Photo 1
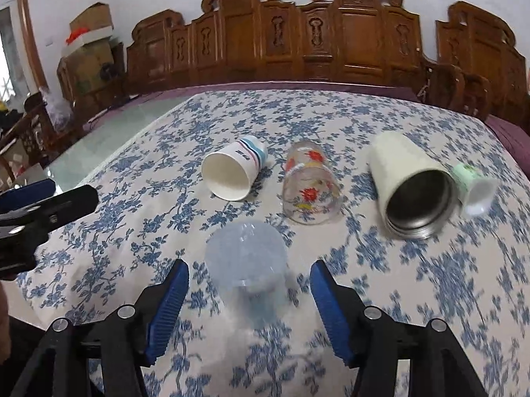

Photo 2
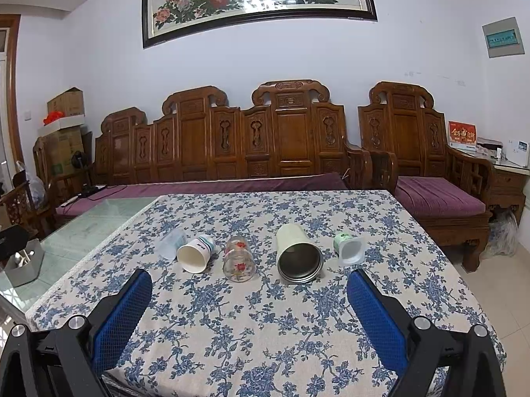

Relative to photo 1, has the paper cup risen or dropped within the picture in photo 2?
Dropped.
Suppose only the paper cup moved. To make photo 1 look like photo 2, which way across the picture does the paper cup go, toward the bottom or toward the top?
Toward the bottom.
